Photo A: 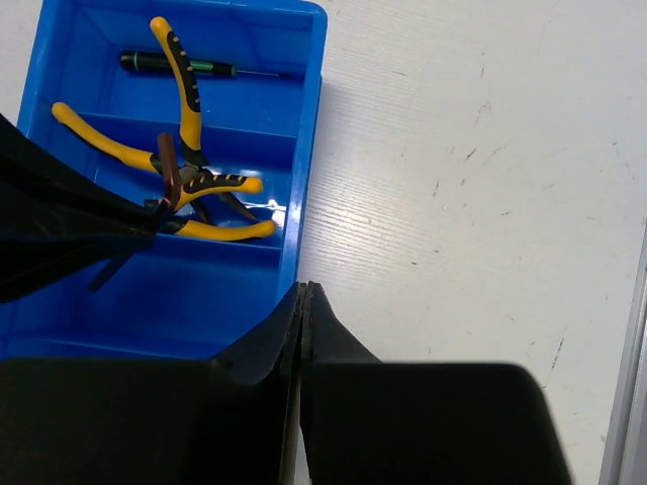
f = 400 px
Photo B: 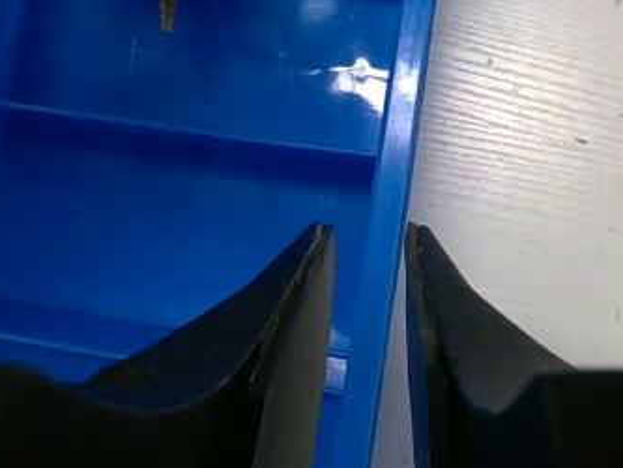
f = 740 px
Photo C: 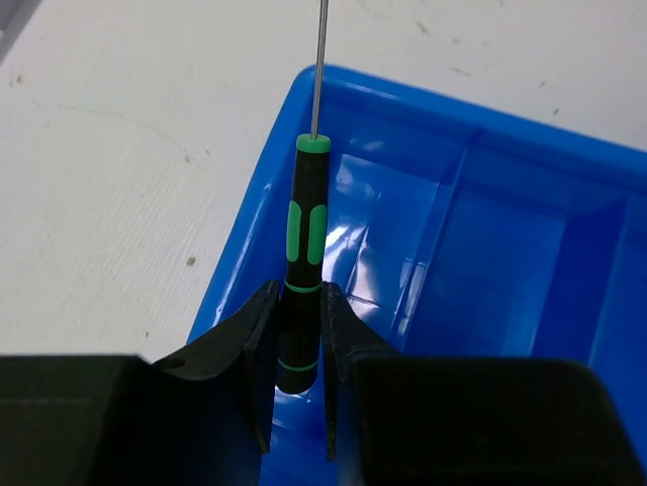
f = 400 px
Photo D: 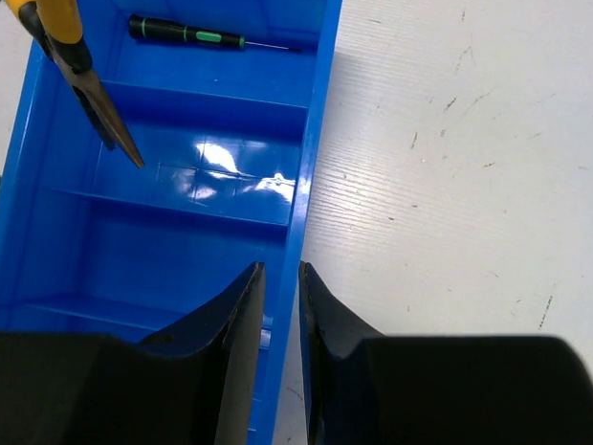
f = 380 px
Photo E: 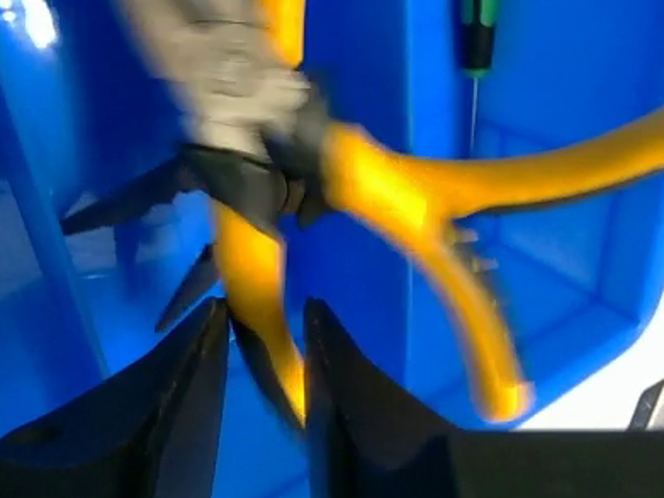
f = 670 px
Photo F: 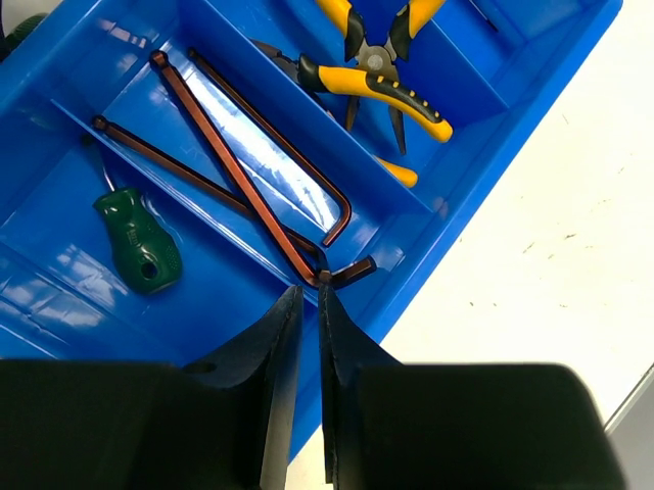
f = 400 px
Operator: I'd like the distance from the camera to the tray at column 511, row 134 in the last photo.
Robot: Approx. 214 millimetres.
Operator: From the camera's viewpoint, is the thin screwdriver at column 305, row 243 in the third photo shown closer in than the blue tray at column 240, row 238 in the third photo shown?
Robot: Yep.
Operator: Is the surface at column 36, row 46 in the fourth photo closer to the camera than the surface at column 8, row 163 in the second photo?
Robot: Yep.
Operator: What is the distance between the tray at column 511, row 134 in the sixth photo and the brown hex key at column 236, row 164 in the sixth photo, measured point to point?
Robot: Approx. 157 millimetres.
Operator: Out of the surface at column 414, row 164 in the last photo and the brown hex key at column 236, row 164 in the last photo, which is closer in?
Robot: The brown hex key at column 236, row 164 in the last photo.
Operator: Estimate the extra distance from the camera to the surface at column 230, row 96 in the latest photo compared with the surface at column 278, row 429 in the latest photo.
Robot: Approx. 147 millimetres.
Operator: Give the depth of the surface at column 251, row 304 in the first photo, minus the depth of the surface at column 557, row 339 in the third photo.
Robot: 113 millimetres.
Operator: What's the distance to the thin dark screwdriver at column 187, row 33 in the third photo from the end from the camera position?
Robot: Approx. 318 millimetres.
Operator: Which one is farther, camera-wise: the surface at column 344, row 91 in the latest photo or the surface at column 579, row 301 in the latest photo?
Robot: The surface at column 579, row 301 in the latest photo.
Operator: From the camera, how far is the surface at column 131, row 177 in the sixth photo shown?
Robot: Approx. 233 millimetres.
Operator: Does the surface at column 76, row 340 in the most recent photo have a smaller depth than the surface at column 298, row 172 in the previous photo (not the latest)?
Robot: Nope.
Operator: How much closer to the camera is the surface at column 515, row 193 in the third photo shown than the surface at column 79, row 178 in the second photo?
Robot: 97 millimetres.
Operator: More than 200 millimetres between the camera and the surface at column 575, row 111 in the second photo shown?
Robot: Yep.
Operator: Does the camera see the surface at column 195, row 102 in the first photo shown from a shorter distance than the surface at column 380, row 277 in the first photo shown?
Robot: Yep.
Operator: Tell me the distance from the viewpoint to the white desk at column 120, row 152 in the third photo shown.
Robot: Approx. 286 millimetres.
